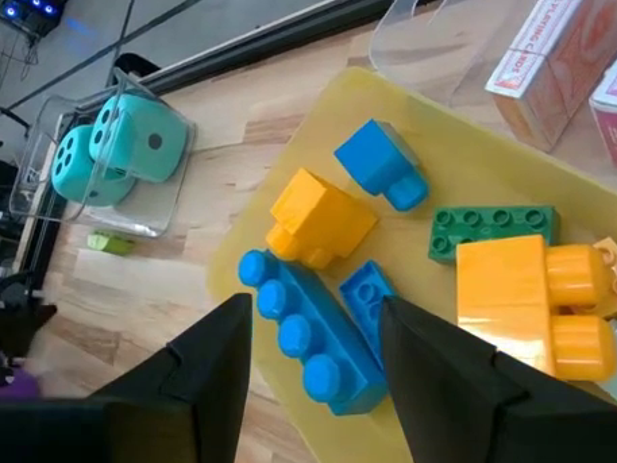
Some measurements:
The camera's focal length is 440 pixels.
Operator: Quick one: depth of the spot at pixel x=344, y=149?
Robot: About 27.3cm.
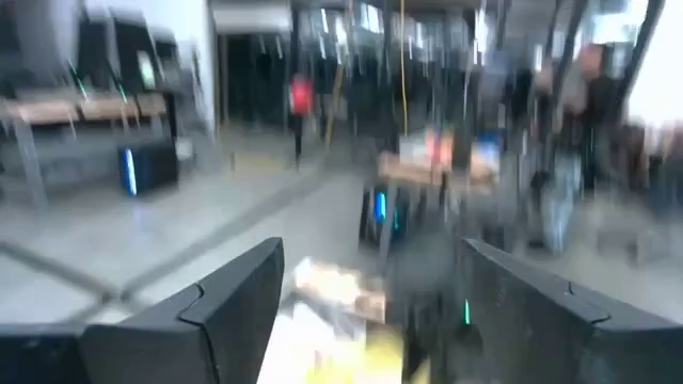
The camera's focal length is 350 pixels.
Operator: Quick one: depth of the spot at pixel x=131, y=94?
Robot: About 357.0cm.
